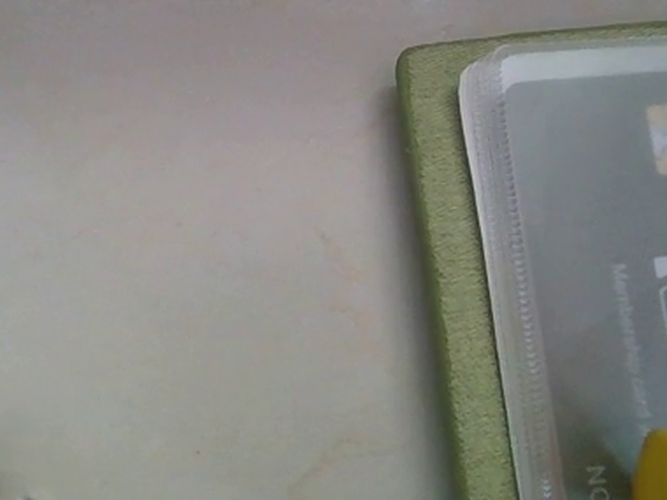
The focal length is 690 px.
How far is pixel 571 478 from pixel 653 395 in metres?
0.017

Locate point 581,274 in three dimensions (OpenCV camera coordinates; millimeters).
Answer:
(37, 4, 106)

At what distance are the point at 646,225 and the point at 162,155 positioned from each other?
0.076 metres

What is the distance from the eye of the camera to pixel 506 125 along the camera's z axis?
4.21 inches

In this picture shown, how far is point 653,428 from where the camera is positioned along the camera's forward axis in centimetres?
9.5

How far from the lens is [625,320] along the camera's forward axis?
4.16 inches

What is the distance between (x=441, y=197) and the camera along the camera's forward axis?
0.107m

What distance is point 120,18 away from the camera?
0.112 metres

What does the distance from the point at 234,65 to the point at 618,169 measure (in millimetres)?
63

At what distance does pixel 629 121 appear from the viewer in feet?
0.356

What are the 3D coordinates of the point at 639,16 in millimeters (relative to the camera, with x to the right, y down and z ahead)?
(55, -42, 124)

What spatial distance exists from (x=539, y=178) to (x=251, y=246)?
4.6cm

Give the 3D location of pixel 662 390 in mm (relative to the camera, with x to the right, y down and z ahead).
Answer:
(48, 21, 106)

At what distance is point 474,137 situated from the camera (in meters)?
0.107

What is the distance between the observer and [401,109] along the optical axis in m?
0.112

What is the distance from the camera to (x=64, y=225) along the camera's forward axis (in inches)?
4.24

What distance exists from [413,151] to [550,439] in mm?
47

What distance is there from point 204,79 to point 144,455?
0.061m
